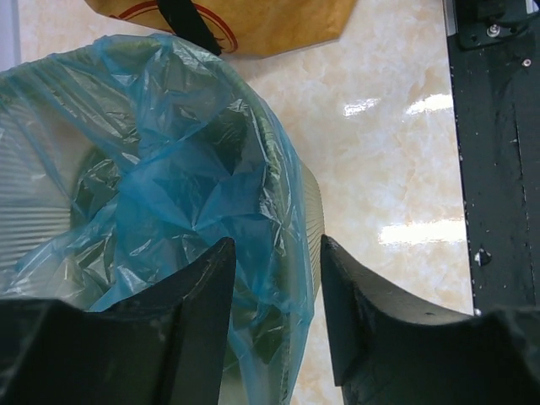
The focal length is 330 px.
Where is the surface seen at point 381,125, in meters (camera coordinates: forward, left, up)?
(0.423, -0.138, 0.100)

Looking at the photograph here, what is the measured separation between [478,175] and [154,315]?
425 mm

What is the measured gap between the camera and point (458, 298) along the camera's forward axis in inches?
15.57

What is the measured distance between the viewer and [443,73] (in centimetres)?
40.3

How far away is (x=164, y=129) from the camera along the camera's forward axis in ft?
0.59

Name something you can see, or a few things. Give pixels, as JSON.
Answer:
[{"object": "bag film", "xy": [169, 169]}, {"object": "bin wall", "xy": [312, 211]}]

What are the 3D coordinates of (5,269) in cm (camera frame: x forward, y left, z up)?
(24.2, 20.0, -4.9)

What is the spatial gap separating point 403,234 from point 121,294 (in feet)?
1.10

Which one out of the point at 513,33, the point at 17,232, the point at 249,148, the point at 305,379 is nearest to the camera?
the point at 249,148

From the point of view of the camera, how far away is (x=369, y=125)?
42.8 centimetres

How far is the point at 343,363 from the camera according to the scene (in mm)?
98

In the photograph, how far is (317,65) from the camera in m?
0.45

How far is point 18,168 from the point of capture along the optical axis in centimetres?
23.8

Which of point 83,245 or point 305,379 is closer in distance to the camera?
point 83,245

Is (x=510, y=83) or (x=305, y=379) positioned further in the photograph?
(x=305, y=379)

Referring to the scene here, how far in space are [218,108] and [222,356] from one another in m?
0.11

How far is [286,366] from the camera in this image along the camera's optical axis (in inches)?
5.74

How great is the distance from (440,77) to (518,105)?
3.59 inches
